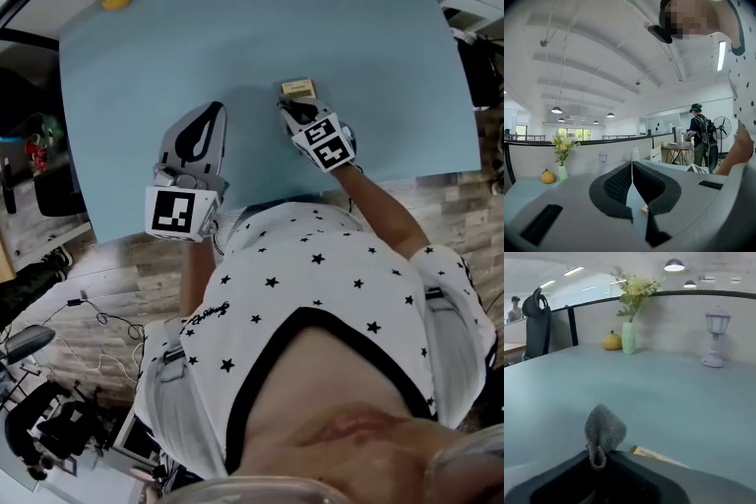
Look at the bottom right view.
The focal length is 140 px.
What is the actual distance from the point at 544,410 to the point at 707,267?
6.86m

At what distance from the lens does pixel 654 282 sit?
1.594 feet

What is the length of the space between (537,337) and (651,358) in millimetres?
735

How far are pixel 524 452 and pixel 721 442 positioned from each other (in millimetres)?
285

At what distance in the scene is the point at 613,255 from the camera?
3.11 metres

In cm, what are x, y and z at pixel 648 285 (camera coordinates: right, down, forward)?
(7.4, -33.0, 46.8)

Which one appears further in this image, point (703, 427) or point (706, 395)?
point (706, 395)

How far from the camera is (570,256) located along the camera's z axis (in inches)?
91.28

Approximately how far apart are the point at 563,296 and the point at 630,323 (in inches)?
250.53

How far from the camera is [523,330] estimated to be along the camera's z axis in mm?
1161

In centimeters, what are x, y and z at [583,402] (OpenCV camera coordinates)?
(-9.6, 5.2, 28.3)

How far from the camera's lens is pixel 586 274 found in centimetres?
440.5

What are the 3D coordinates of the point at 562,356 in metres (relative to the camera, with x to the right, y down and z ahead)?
(-0.313, -0.103, 0.615)

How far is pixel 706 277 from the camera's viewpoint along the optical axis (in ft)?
15.57

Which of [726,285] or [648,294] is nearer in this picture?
[648,294]

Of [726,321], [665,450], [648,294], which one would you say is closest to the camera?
[665,450]

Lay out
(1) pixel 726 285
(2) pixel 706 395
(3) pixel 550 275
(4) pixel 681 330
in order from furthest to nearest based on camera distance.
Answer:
1. (1) pixel 726 285
2. (3) pixel 550 275
3. (4) pixel 681 330
4. (2) pixel 706 395

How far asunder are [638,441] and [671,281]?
21.358ft

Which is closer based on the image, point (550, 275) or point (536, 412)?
point (536, 412)

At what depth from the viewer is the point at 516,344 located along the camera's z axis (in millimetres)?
1217

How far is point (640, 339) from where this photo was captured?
2.215ft

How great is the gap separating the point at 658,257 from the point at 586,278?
8.776 ft

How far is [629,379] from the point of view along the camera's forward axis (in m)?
0.38
